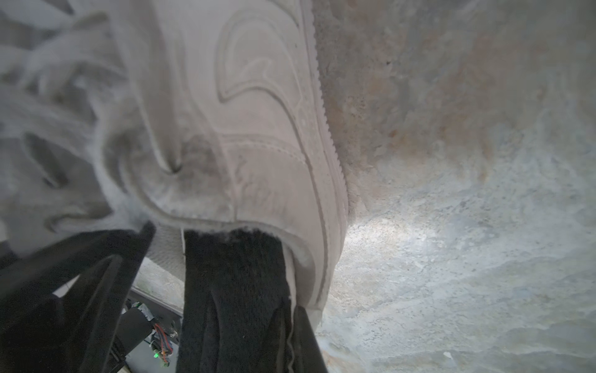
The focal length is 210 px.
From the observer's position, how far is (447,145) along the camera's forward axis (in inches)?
5.05

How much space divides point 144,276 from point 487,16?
543 millimetres

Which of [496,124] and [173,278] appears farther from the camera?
[173,278]

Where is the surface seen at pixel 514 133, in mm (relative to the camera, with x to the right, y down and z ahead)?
(123, -33, 113)

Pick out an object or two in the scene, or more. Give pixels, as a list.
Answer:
- black insole (232, 274)

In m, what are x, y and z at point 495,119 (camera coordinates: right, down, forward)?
(0.114, -0.040, 0.115)

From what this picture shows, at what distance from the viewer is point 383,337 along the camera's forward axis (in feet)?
0.64

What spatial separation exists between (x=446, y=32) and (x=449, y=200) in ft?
0.30

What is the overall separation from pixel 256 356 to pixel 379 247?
0.394 ft

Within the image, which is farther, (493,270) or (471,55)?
(493,270)

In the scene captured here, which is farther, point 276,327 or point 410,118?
point 410,118

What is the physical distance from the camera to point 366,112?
0.14m

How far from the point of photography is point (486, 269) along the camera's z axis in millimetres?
140

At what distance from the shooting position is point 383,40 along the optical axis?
126mm

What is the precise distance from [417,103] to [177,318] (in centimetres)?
46.2

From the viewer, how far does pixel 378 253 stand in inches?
6.73

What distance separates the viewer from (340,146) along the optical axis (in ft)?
0.52

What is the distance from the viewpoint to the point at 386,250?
0.17 m
